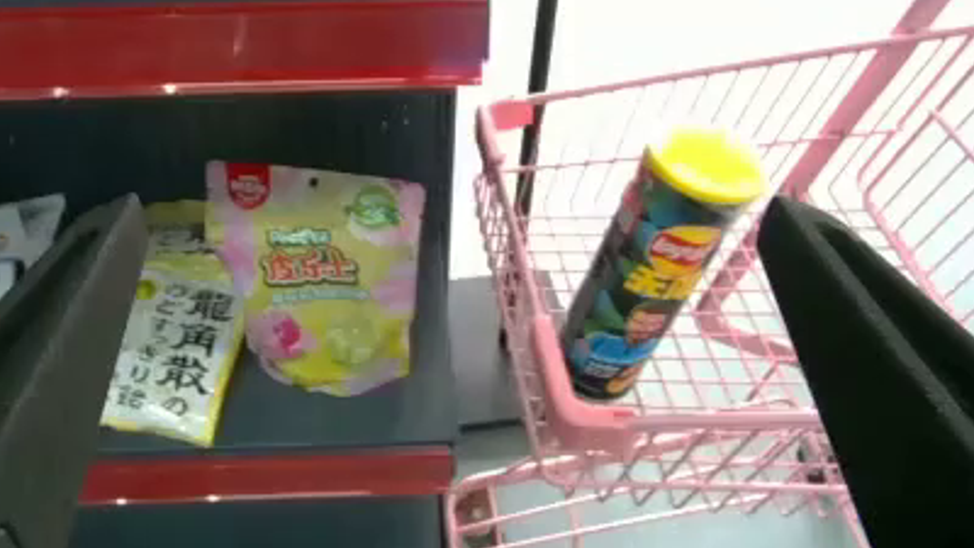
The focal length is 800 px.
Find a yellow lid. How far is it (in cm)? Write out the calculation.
Position in the image: (700, 157)
Edges: (646, 165), (758, 165)
Apparent size = 758 − 646 = 112 px
Actual size ≈ 6.3 cm
Depth = focal length × actual size / apparent size = 800 × 6.3 / 112 = 45.0 cm
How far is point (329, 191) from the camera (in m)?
0.611
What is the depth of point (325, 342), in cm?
66.6
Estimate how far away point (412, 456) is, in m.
0.675
